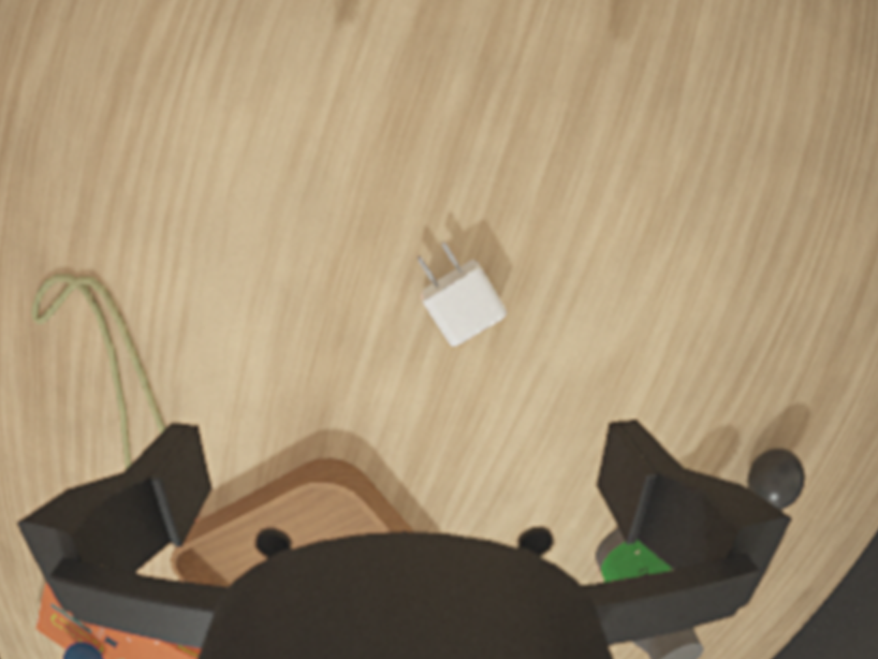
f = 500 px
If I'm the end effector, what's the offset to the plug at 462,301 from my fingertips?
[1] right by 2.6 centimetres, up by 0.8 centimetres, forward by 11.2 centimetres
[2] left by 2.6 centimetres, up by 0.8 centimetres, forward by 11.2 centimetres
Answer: [1]
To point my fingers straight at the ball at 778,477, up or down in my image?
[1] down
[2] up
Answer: [1]
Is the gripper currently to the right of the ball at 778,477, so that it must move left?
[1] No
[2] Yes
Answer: [1]
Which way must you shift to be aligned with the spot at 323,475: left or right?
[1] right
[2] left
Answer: [2]
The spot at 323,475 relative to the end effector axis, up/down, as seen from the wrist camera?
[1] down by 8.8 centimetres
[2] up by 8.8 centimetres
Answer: [1]
